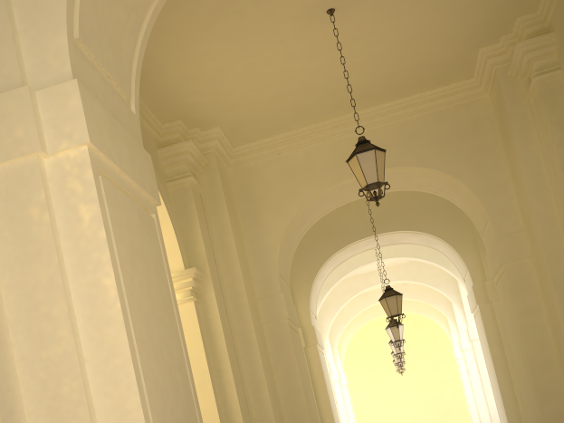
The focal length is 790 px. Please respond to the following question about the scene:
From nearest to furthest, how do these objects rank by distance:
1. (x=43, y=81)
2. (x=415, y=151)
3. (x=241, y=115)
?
(x=43, y=81) → (x=241, y=115) → (x=415, y=151)

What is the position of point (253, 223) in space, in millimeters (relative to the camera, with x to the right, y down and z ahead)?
(-480, 209, 13763)

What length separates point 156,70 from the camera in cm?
1087

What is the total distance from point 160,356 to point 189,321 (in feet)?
19.7

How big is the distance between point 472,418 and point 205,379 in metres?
24.0

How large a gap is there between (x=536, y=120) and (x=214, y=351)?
5795 millimetres

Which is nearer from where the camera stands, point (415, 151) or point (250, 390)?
point (250, 390)

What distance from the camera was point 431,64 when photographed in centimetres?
1274

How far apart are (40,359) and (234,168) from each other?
9.48m

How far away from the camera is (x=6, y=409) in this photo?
446 cm

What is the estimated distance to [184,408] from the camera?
219 inches

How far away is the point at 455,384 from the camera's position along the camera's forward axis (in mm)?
38088

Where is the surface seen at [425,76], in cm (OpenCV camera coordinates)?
(223, -203, 1310)

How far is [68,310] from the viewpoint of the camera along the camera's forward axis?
15.7 feet

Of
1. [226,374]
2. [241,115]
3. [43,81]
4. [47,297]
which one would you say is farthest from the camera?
[241,115]

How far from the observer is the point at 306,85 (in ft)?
40.6

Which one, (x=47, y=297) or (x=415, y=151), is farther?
(x=415, y=151)

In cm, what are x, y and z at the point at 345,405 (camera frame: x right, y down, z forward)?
(245, 731, 2962)

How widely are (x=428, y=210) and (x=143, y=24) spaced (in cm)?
1207

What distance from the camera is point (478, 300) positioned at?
17.2 m

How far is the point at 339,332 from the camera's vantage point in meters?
30.4

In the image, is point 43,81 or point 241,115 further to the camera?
point 241,115

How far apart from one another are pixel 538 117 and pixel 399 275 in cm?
1497
